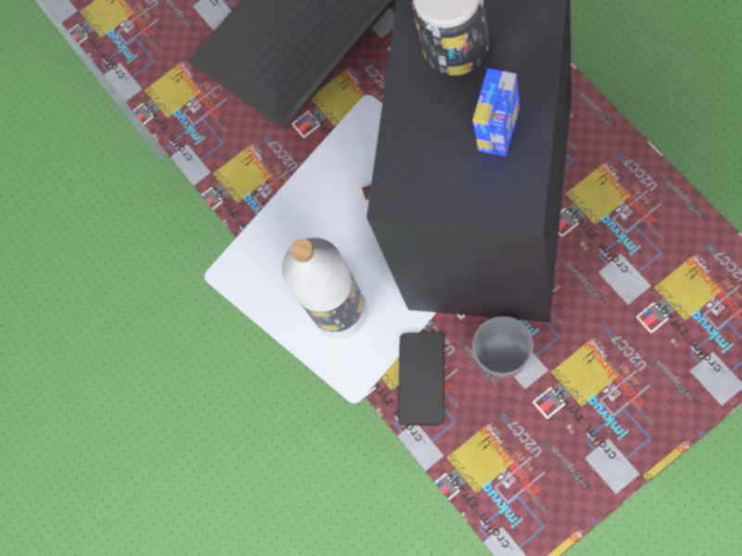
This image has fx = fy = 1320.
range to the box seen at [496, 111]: 1.6 m
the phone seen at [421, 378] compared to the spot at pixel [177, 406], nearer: The phone seen at [421, 378]
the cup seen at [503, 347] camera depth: 2.0 m
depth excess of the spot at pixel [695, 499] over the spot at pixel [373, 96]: 0.5 m
